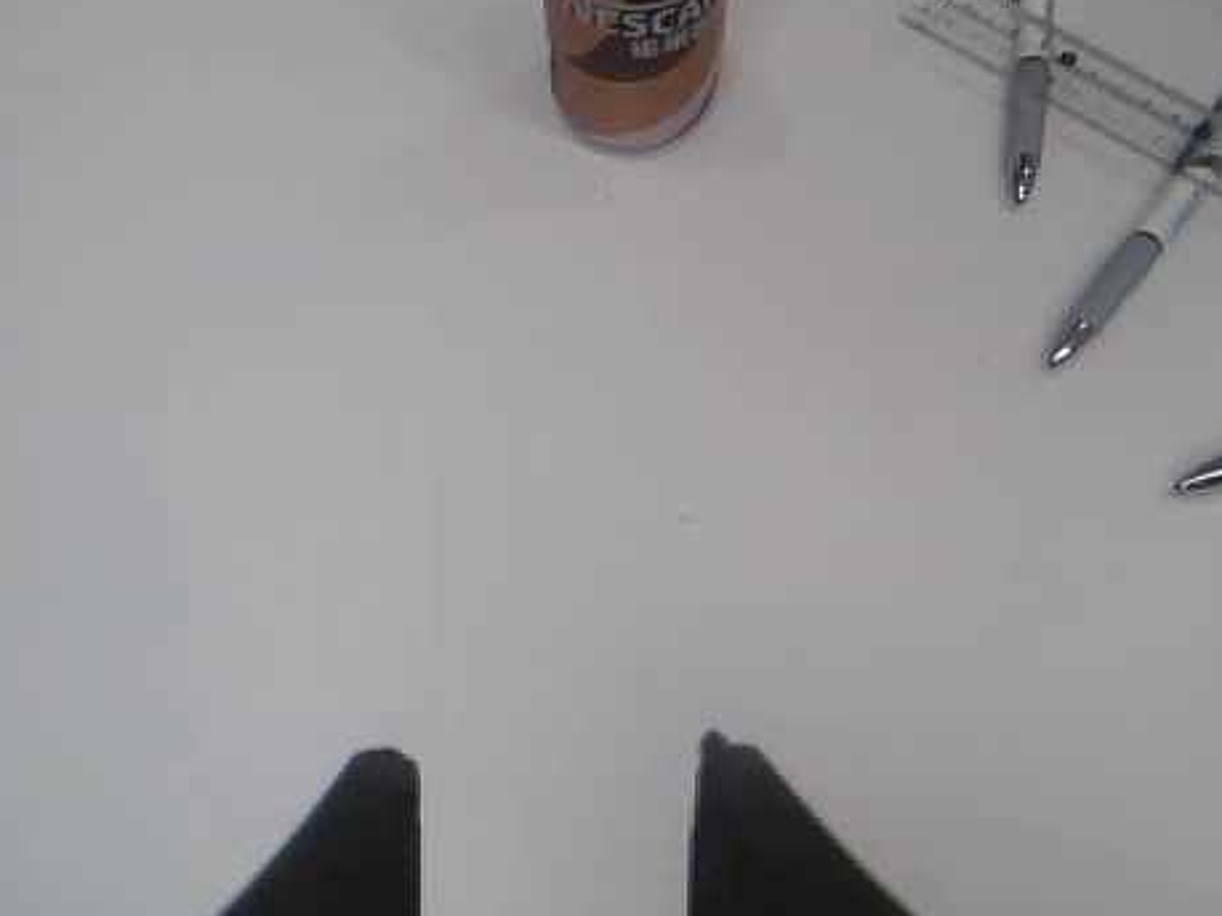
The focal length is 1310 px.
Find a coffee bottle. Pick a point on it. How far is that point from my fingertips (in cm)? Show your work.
Where the fingertips would meet: pixel (556, 842), depth ≈ 12.0 cm
Coffee bottle: pixel (637, 25), depth ≈ 39.6 cm
Forward = object depth - fingertip depth = 39.6 - 12.0 = 27.6 cm
Right of the fingertips ≈ 3.0 cm
Down from the fingertips ≈ -17.4 cm
Straight-line distance = √(forward² + right² + down²) = √(27.6² + 3.0² + (-17.4)²) = 32.8 cm
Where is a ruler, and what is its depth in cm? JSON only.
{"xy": [1143, 89], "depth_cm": 45.2}
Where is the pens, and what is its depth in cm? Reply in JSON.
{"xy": [1164, 211], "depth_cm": 42.4}
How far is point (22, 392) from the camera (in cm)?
42.9
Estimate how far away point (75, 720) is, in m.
0.385
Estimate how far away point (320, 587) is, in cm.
39.7
